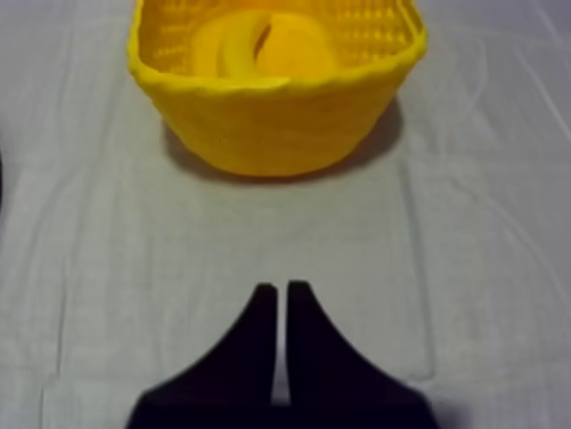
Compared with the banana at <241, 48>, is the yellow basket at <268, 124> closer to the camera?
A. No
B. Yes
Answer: B
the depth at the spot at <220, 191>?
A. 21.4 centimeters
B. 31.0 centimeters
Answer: B
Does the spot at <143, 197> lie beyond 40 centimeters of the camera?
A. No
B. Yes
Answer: A
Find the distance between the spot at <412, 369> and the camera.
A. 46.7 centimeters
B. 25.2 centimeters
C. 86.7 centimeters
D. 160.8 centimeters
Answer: B
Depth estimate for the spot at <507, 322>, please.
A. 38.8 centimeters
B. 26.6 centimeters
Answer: B
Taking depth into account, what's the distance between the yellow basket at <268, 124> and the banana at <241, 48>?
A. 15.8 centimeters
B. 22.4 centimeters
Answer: A
